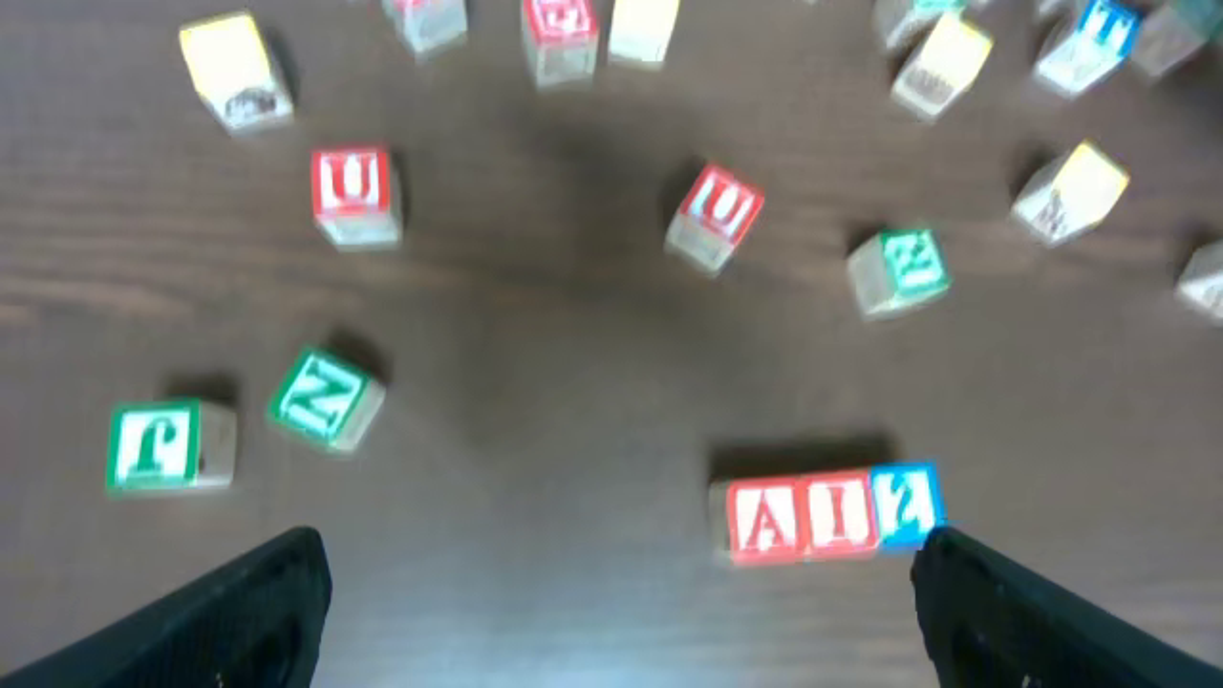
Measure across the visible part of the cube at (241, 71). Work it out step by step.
Real size ≈ 3.3 cm
Edge pixels: (196, 87), (274, 61)
Size in the image = √((274 − 196)² + (87 − 61)²) = 82 px
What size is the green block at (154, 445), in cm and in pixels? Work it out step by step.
Real size ≈ 3.1 cm
Edge pixels: (109, 445), (199, 445)
Size in the image = 199 − 109 = 90 px
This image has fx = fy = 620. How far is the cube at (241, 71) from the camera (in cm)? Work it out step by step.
Distance from the camera = focal length × real size / size in the image = 620 × 3.3 / 82 = 25.0 cm
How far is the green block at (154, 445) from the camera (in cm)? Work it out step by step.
Distance from the camera = focal length × real size / size in the image = 620 × 3.1 / 90 = 21.4 cm
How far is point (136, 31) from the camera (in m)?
0.288
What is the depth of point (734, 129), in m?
0.316
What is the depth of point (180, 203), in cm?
27.3
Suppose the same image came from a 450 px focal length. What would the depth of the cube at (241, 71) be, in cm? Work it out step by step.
Distance from the camera = focal length × real size / size in the image = 450 × 3.3 / 82 = 18.1 cm
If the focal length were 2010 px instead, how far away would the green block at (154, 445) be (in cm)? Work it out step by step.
Distance from the camera = focal length × real size / size in the image = 2010 × 3.1 / 90 = 69.2 cm
